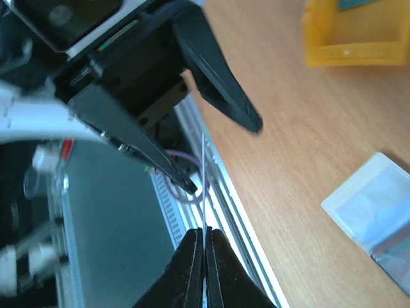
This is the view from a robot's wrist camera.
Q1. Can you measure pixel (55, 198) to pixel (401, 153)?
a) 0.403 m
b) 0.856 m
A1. b) 0.856 m

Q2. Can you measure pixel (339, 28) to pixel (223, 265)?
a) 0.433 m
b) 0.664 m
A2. a) 0.433 m

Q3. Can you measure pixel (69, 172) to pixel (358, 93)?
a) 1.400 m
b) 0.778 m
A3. b) 0.778 m

